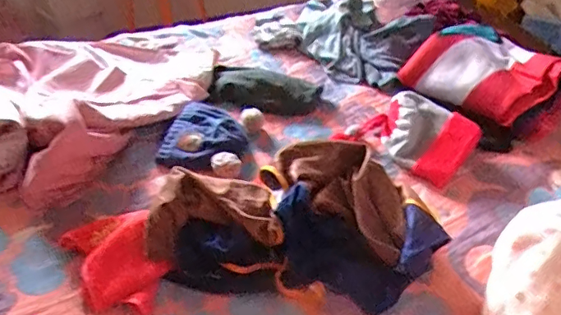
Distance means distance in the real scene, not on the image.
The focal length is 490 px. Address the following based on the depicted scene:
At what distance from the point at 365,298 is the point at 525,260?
212mm

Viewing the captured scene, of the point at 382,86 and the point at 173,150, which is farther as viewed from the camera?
the point at 382,86

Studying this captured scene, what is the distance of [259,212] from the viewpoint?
2.265 feet

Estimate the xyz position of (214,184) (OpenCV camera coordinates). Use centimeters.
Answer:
(-9.3, 3.8, 69.5)

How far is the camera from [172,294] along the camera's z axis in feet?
2.195

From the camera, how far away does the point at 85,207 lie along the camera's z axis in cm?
80.9

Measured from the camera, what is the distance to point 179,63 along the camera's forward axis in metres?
1.121

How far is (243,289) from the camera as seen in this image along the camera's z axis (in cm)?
67.1

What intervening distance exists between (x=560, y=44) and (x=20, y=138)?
157.7cm

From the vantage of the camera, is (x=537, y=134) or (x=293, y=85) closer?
(x=537, y=134)

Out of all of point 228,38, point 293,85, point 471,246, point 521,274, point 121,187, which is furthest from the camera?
point 228,38

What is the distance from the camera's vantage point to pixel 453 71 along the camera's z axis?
0.970 meters

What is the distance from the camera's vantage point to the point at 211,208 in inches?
26.86

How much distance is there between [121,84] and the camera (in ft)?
3.484

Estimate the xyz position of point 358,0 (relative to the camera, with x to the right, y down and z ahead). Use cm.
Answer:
(20.1, -40.5, 126.6)

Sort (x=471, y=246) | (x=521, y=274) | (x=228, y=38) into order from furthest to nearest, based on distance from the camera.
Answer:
(x=228, y=38) → (x=471, y=246) → (x=521, y=274)

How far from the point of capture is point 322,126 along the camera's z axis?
99.3 cm

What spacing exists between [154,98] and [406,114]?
19.91 inches

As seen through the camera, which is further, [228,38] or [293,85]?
[228,38]

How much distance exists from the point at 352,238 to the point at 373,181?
97mm

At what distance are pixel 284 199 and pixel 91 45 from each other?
2.430 feet

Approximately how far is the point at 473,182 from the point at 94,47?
900 mm

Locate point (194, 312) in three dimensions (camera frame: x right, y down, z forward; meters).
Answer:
(-0.115, 0.206, 0.654)
